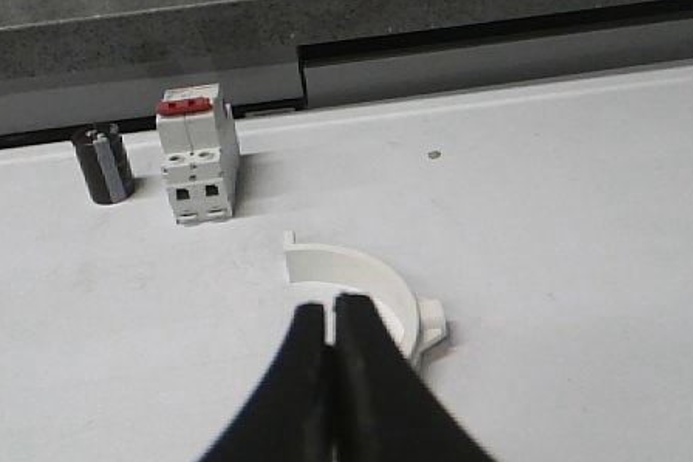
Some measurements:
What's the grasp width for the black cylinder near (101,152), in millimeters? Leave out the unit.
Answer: 28
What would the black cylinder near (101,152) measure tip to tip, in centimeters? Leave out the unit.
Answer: 5.1
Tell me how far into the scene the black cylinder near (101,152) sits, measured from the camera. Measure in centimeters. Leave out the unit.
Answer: 47.5
